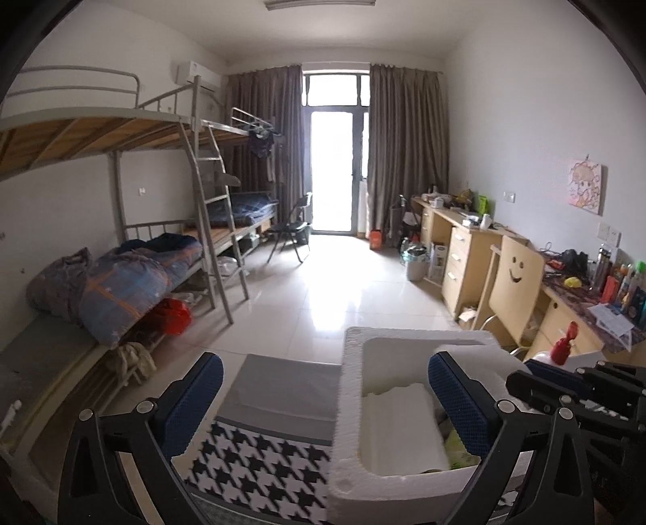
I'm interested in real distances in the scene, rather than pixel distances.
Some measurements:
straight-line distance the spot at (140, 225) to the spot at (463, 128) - 3.7 m
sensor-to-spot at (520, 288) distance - 0.9 m
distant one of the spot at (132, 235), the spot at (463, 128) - The spot at (463, 128)
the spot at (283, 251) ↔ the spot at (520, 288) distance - 2.7 m
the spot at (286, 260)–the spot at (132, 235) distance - 1.7 m
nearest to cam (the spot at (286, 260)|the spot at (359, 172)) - The spot at (286, 260)
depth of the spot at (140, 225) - 1.7 m
